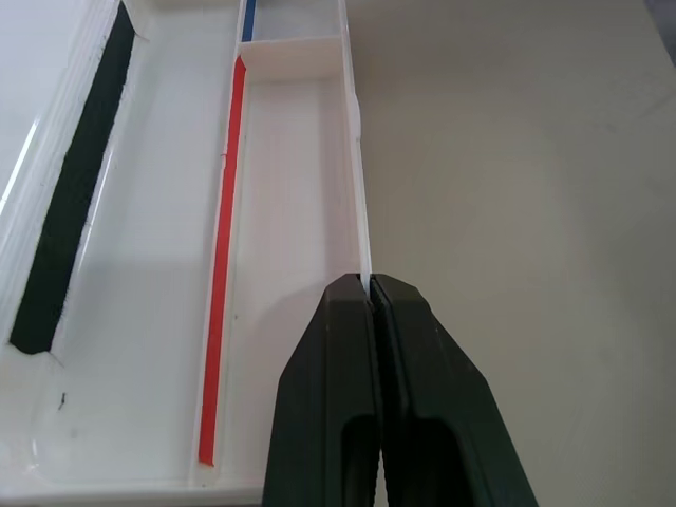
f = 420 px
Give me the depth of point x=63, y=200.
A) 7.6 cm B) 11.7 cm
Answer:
B)
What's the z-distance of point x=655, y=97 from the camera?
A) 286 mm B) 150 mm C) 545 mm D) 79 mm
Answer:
B)
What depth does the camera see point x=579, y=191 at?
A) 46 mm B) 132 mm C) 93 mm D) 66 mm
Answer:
B)
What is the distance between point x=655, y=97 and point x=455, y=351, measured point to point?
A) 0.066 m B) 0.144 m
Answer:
B)
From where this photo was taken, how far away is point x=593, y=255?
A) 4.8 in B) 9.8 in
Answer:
A)
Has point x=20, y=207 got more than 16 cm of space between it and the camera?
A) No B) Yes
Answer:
A)
